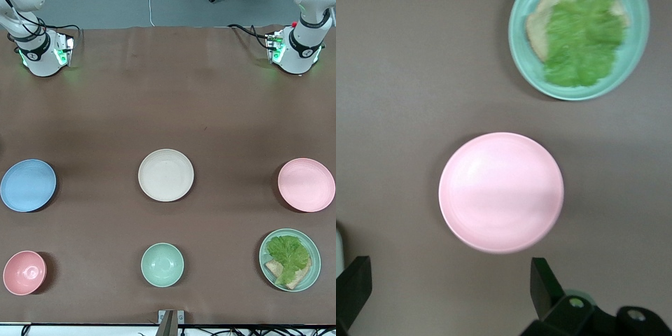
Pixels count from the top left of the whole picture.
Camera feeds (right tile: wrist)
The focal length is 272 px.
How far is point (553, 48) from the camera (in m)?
0.385
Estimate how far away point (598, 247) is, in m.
0.478
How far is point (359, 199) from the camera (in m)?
0.465
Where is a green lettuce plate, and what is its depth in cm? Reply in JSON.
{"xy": [579, 45], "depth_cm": 38.7}
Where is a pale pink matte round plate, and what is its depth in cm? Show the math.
Position in the image: (501, 192)
Edges: (438, 193), (564, 193)
Span in pixels = 564 - 438 = 126 px
Actual span ≈ 20.2 cm
Distance = focal length * actual span / span in pixels = 272 * 20.2 / 126 = 43.6 cm
